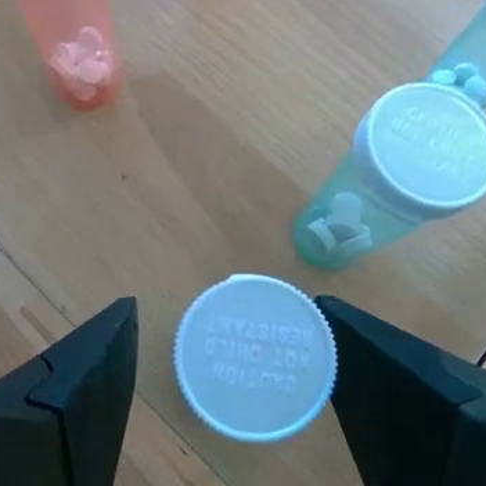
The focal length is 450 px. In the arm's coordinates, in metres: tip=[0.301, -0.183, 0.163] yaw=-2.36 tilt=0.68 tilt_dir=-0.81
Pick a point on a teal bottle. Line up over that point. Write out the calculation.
Teal bottle: at (418, 162)
Spot straight below the gripper: (234, 314)
Offset right in the image ≈ 0.031 m
Offset up in the image ≈ 0.023 m
Image right, in the arm's axes = (cos(yaw), sin(yaw)) = (cos(-2.36), sin(-2.36)) = (-0.710, -0.704)
Image up, in the arm's axes = (-sin(yaw), cos(yaw)) = (0.704, -0.710)
Move = offset right * image right + offset up * image up = 0.031 * (-0.710, -0.704) + 0.023 * (0.704, -0.710) = (-0.006, -0.038) m
Target = tip + move = (0.301, -0.183) + (-0.006, -0.038) = (0.295, -0.221) m
Distance to move = sqrt((-0.006)^2 + (-0.038)^2) = 0.038 m
Lined up before moving (within 0.02 m)? 0.038 >= 0.02, so no
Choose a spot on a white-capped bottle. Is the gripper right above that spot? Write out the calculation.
White-capped bottle: at (255, 360)
Spot straight below the gripper: (234, 314)
Offset right in the image ≈ -0.001 m
Offset up in the image ≈ -0.012 m
Image right, in the arm's axes = (cos(yaw), sin(yaw)) = (cos(-2.36), sin(-2.36)) = (-0.710, -0.704)
Image up, in the arm's axes = (-sin(yaw), cos(yaw)) = (0.704, -0.710)
Move = offset right * image right + offset up * image up = -0.001 * (-0.710, -0.704) + (-0.012) * (0.704, -0.710) = (-0.008, 0.009) m
Target = tip + move = (0.301, -0.183) + (-0.008, 0.009) = (0.293, -0.174) m
Distance to move = sqrt((-0.008)^2 + 0.009^2) = 0.012 m
Lined up (within 0.02 m)? 0.012 < 0.02, so yes
